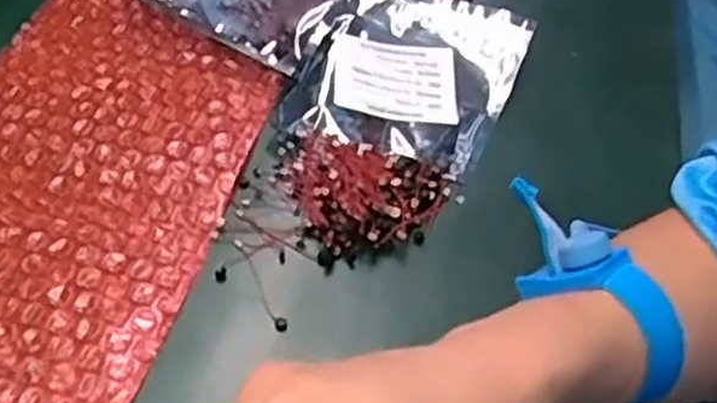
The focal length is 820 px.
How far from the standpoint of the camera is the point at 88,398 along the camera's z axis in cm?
29.4

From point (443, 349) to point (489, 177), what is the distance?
163mm

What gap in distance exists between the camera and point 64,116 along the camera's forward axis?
37.8cm

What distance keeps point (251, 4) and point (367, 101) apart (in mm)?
92

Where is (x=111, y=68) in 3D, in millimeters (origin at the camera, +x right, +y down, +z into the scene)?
(-122, -66, 402)

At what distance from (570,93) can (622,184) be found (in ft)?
0.172

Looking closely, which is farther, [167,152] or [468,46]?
[468,46]

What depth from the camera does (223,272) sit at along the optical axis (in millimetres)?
333

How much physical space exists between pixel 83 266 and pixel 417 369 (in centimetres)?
17.4

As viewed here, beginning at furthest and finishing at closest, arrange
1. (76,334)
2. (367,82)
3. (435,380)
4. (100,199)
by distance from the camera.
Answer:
(367,82) > (100,199) > (76,334) > (435,380)

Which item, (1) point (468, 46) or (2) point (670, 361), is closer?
(2) point (670, 361)

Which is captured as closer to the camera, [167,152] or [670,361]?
[670,361]

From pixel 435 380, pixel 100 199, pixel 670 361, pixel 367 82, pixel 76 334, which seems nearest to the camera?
pixel 435 380

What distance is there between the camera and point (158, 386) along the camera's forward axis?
30.3 centimetres

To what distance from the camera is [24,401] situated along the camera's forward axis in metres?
0.292

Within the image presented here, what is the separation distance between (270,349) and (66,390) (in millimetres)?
74

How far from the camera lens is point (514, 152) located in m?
0.386

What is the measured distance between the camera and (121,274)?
0.329 metres

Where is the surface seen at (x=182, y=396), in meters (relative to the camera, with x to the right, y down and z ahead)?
(-0.064, 0.071, 0.302)

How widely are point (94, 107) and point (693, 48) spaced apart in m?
0.550

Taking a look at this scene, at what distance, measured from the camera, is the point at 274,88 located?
1.306 ft

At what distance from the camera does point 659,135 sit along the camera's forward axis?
39.4cm

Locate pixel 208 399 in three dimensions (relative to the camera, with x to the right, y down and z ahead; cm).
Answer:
(-5.4, 7.2, 30.1)
